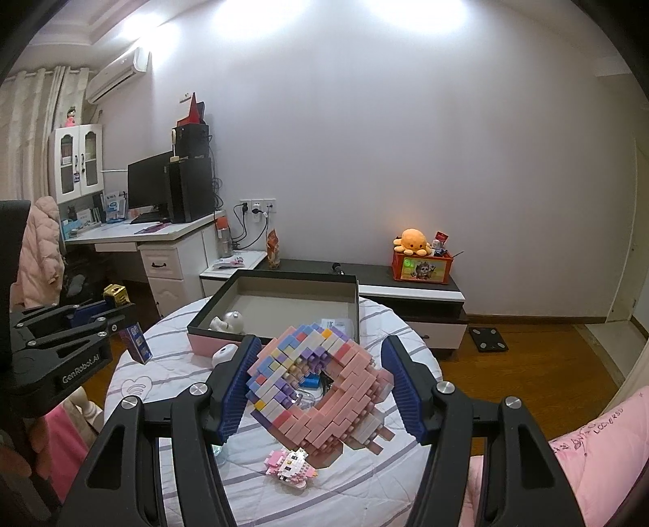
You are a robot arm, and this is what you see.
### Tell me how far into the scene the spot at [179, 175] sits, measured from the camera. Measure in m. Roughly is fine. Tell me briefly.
Around 1.1 metres.

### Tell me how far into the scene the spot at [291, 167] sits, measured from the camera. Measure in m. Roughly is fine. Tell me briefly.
Around 1.4 metres.

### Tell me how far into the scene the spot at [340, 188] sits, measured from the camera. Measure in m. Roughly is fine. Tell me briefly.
Around 1.4 metres.

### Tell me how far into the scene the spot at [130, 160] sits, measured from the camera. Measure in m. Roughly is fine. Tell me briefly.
Around 1.5 metres.

